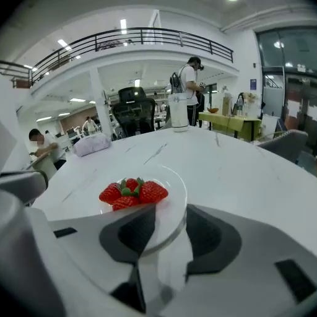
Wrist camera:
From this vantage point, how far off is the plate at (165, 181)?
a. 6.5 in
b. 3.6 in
a.
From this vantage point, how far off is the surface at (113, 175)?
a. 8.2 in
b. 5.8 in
a.
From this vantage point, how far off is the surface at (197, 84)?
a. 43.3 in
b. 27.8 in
a.
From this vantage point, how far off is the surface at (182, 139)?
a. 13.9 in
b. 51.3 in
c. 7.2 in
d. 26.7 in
a.
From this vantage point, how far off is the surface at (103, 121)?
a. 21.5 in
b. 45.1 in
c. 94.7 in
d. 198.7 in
c.
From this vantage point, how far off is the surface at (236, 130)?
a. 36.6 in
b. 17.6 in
a.
